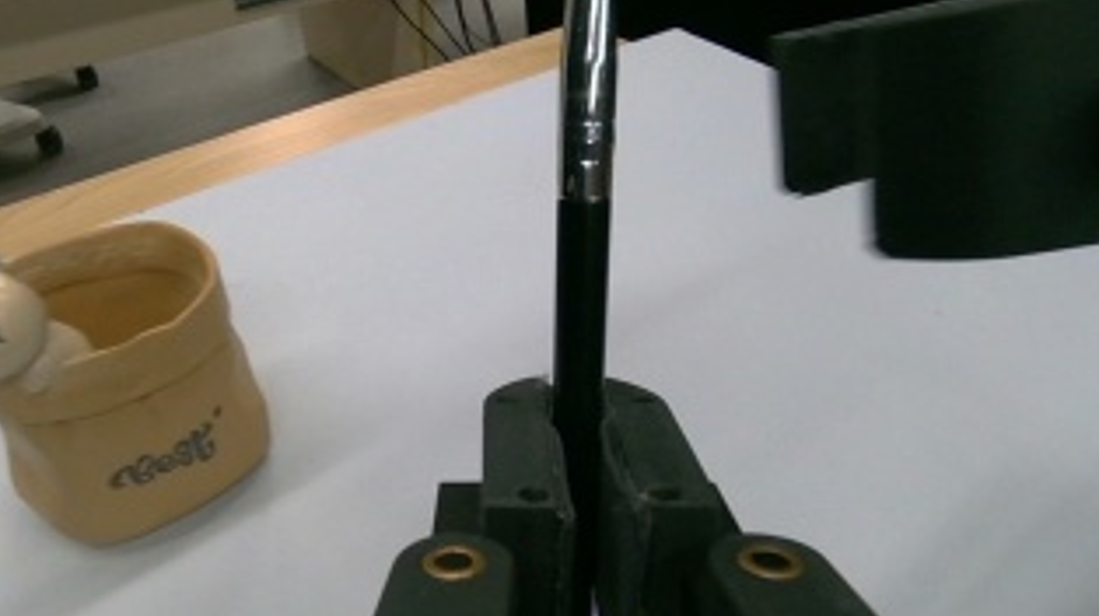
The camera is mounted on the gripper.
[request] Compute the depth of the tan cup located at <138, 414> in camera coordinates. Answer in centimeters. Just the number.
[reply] 22.2
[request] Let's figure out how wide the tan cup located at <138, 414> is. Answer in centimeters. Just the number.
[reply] 8.7
